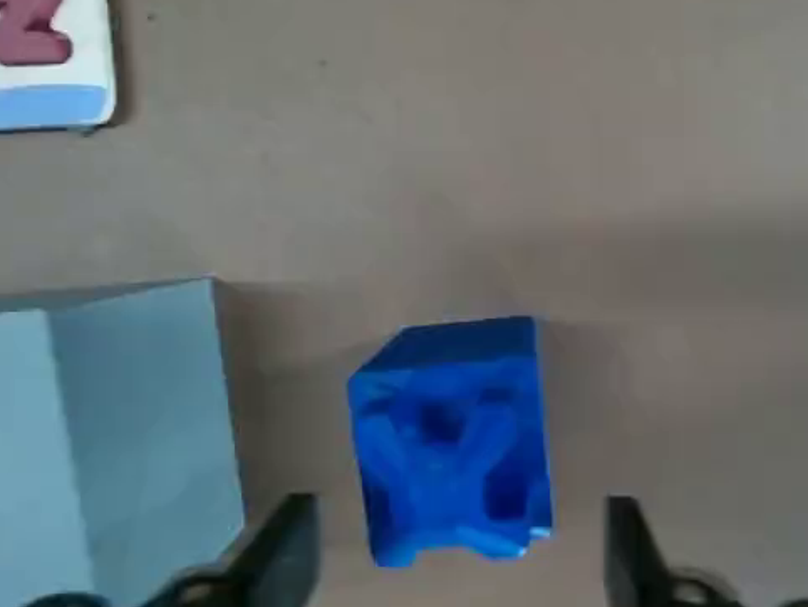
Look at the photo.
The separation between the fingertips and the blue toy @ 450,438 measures 2.4 centimeters.
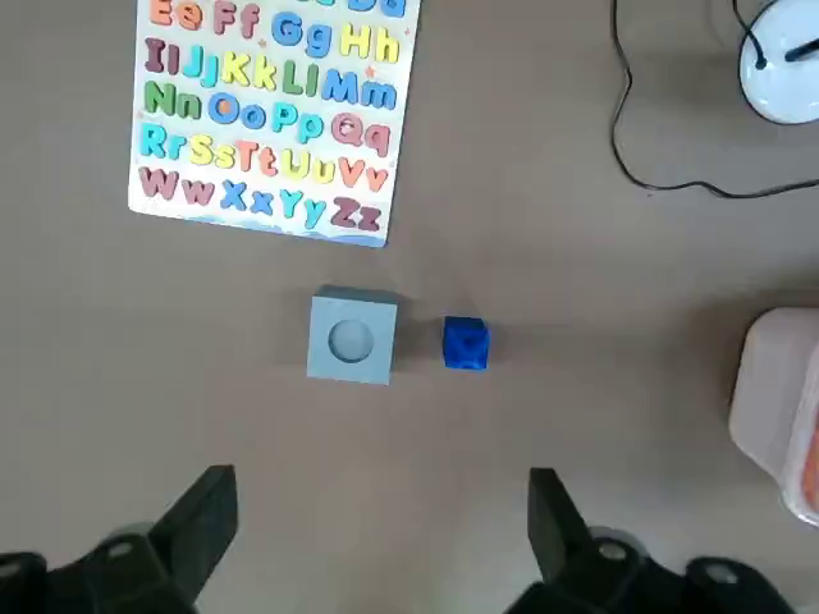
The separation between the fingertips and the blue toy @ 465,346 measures 39.0 centimeters.
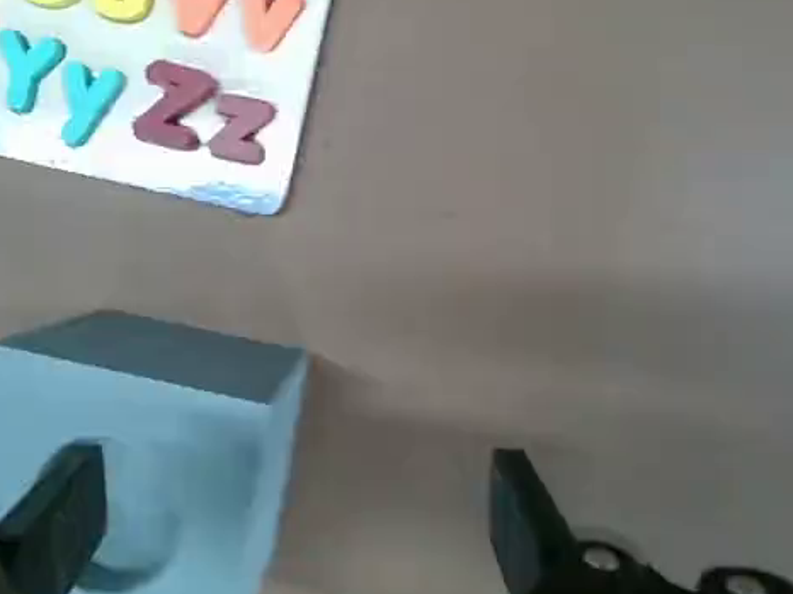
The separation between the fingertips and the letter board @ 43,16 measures 21.5 centimeters.
